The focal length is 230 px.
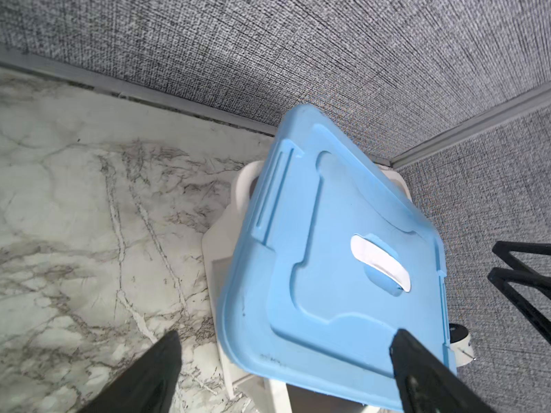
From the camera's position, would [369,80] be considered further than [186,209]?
Yes

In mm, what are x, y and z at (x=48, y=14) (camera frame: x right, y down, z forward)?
(-253, -200, 275)

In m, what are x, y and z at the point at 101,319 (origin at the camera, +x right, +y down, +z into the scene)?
(-0.185, 0.113, 0.251)

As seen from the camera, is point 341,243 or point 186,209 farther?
point 186,209

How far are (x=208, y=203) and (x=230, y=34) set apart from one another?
22.4 centimetres

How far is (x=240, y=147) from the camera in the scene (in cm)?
42.2

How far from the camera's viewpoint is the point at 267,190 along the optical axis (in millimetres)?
187

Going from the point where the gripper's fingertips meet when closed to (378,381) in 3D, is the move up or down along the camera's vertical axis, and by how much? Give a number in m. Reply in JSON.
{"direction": "down", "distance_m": 0.092}

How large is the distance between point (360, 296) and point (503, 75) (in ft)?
1.963

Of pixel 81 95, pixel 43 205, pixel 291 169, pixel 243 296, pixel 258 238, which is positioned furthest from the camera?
pixel 81 95

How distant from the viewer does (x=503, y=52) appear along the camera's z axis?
0.424 m

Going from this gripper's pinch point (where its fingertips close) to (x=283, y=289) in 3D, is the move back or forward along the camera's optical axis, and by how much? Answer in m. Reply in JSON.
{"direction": "forward", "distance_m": 0.079}

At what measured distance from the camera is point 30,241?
239 millimetres

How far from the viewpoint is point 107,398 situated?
0.203 ft

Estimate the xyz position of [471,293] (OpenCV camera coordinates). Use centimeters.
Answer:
(57.2, 23.6, 64.4)

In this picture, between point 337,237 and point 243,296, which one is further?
point 337,237

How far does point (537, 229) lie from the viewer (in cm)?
54.6

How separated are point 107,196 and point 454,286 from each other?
87.5 cm

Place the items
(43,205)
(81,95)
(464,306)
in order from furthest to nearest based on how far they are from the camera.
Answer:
1. (464,306)
2. (81,95)
3. (43,205)

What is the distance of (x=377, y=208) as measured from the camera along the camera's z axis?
285mm

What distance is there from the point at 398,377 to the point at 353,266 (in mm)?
143

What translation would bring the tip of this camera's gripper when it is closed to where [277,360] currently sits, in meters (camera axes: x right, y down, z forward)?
(-0.002, 0.040, 0.055)

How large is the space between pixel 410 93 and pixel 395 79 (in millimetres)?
73

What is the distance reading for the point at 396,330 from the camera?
0.239m

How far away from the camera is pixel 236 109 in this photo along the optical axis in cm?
45.4

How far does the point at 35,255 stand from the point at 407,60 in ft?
1.932

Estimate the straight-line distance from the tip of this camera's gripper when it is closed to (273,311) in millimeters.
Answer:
70
